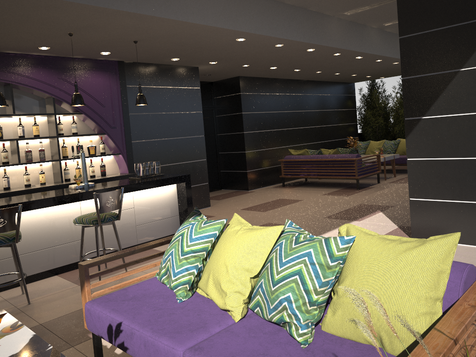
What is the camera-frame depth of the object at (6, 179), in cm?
563.6
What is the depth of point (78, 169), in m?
6.303
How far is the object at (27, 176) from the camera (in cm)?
583.6
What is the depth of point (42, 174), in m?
5.982
